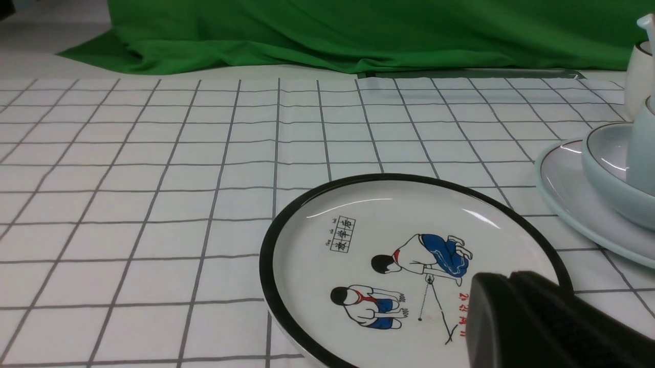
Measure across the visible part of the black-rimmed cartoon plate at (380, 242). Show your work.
Physical size ≈ 18.6 cm
Opposite edges: (260, 270), (566, 270)
Size in pixels = 566 − 260 = 306 px
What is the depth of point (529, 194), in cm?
38.8
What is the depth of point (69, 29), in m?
0.685
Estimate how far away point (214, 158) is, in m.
0.415
